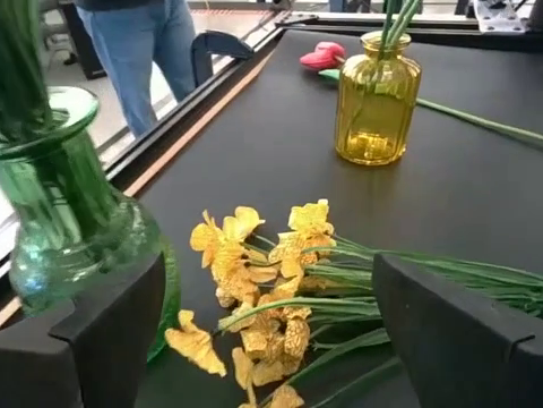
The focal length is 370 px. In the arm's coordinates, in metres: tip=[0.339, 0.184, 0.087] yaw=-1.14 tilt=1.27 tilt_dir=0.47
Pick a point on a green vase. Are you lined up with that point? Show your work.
Green vase: pixel (69, 221)
Spot straight below the gripper: below the picture
Offset right in the picture: about -0.076 m
Offset up in the picture: about 0.033 m
Picture right, in the arm's axes = (cos(yaw), sin(yaw)) = (cos(-1.14), sin(-1.14)) = (0.418, -0.909)
Picture up, in the arm's axes = (-sin(yaw), cos(yaw)) = (0.909, 0.418)
Move = offset right * picture right + offset up * picture up = -0.076 * (0.418, -0.909) + 0.033 * (0.909, 0.418) = (-0.002, 0.083) m
Target = tip + move = (0.339, 0.184) + (-0.002, 0.083) = (0.337, 0.267) m
Distance to move = sqrt((-0.002)^2 + 0.083^2) = 0.083 m
Lined up (within 0.02 m)? 0.083 >= 0.02, so no
